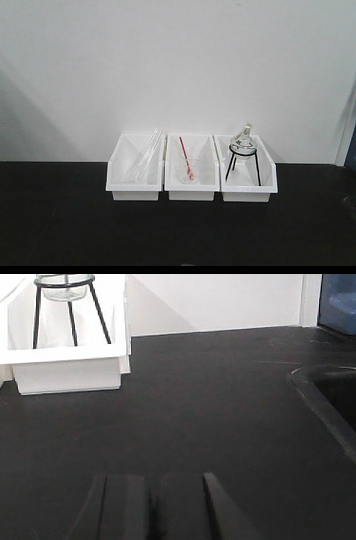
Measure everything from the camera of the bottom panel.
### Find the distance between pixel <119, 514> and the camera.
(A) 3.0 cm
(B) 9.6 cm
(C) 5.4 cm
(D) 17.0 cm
B

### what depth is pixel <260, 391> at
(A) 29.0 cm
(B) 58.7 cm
B

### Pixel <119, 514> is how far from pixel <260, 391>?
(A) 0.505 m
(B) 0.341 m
A

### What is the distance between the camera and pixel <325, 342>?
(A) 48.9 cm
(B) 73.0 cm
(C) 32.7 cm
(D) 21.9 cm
B

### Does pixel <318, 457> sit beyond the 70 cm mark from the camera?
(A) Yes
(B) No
B

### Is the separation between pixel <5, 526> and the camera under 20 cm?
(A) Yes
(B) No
B

